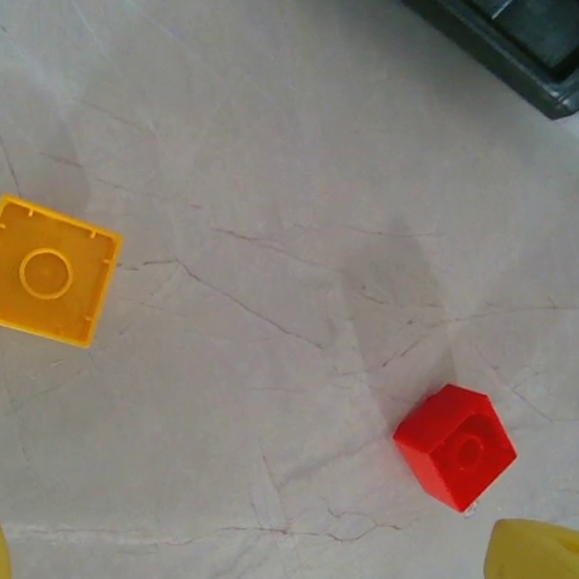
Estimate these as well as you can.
Query: Would turning the camera right swing it toward or away from the red lego brick at (455, 444)?
Result: toward
Query: To approach the yellow lego at (48, 264) from the side facing the red lego brick at (455, 444), do I come in from the right or left, in the camera view?
Result: right
Query: If rows were numbered upward starting from the bottom edge, which of the red lego brick at (455, 444) or the yellow lego at (48, 264) would be in a lower-numbered row?
Result: the red lego brick
